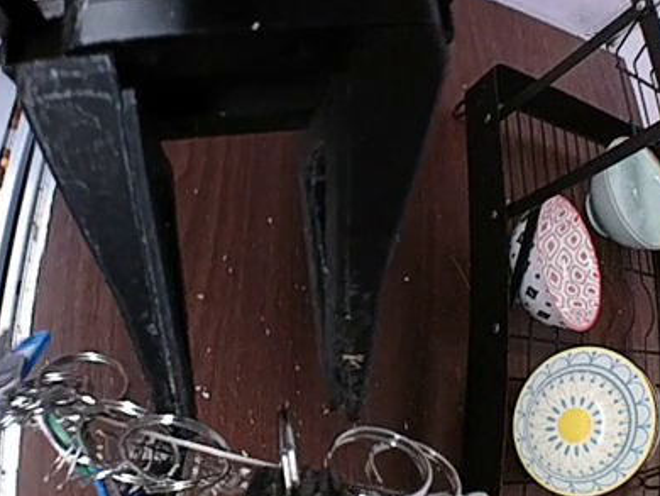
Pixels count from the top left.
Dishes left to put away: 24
Q: Give the depth of the point at x=569, y=322 relative to the camera.
A: 434 millimeters
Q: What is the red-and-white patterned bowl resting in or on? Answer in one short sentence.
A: It is on the black metal rack.
Q: Of the point at x=366, y=324 and the point at x=564, y=224, is the latter farther from the camera? Reply YES or NO.
A: YES
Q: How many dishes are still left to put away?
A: 24 dishes
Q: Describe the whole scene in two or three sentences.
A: Two dark gripper fingers reach down over a brown wood-grain surface scattered with small crumbs. On the right, a black metal rack holds patterned dishes and a pale green bowl. Loops of shiny wire or thin metal are bunched along the bottom edge.
Q: At what distance from the camera does the point at x=351, y=222 appear?
A: 107 millimeters
Q: What distance is the point at x=373, y=163 from the camera at?
A: 105 millimeters
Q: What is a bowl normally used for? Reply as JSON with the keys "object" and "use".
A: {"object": "bowl", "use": "holding food such as soup, rice or cereal"}
